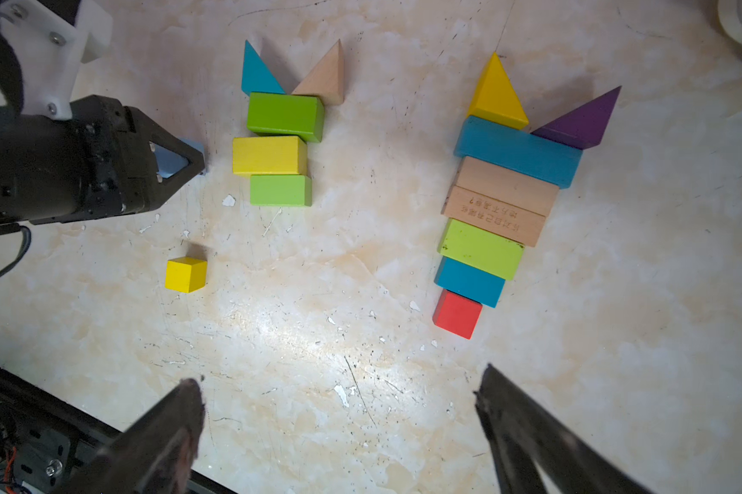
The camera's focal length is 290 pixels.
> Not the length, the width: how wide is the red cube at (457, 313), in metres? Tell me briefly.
Approximately 0.034m.
